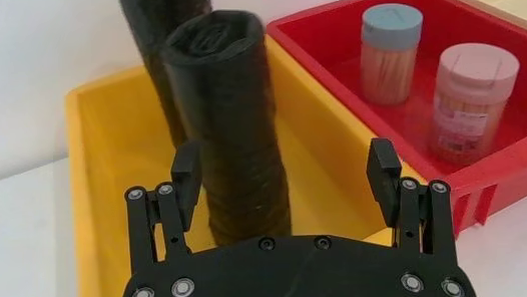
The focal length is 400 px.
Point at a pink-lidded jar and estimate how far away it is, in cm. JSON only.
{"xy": [478, 72], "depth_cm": 26.2}
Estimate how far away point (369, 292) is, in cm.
9.7
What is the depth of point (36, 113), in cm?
34.8
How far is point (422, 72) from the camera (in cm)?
40.8
